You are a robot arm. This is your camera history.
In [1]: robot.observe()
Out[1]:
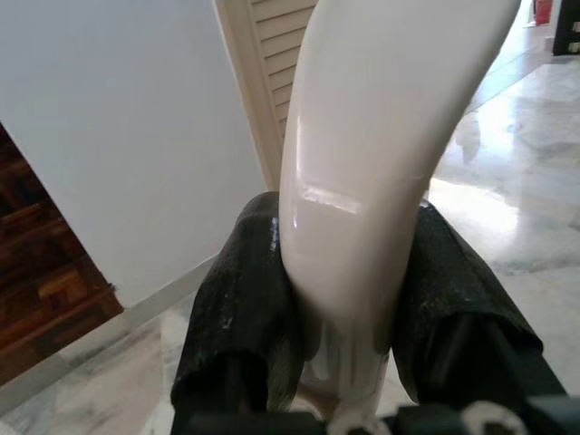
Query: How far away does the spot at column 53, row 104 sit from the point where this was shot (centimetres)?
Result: Roughly 85.7 centimeters from the viewpoint.
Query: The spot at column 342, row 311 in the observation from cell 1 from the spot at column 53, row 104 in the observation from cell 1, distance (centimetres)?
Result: They're about 101.2 centimeters apart.
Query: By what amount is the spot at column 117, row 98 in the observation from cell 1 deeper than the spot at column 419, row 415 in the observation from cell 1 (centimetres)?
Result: by 82.9 centimeters
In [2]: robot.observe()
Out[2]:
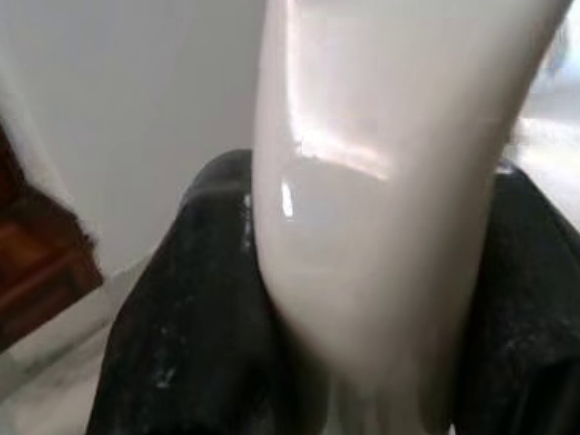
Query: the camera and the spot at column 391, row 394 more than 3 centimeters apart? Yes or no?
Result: Yes
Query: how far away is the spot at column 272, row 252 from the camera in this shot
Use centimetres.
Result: About 6.2 centimeters from the camera.
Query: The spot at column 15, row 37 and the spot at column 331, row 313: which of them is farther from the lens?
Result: Probably the spot at column 15, row 37.
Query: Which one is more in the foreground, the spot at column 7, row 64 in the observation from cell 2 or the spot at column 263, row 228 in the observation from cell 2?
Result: The spot at column 263, row 228 in the observation from cell 2 sits closer.
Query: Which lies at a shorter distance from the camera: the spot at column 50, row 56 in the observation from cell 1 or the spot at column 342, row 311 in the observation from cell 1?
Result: The spot at column 342, row 311 in the observation from cell 1 is in front.
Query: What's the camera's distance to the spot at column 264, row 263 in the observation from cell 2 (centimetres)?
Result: About 6.3 centimeters.
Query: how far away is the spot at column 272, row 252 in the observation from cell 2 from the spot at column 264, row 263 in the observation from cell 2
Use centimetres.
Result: 0.2 centimeters or so.
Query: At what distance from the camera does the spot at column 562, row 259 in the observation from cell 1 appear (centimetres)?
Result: Estimated at 104.2 centimeters.
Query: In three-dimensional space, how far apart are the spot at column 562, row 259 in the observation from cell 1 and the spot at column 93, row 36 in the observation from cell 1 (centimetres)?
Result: Close to 135.7 centimeters.
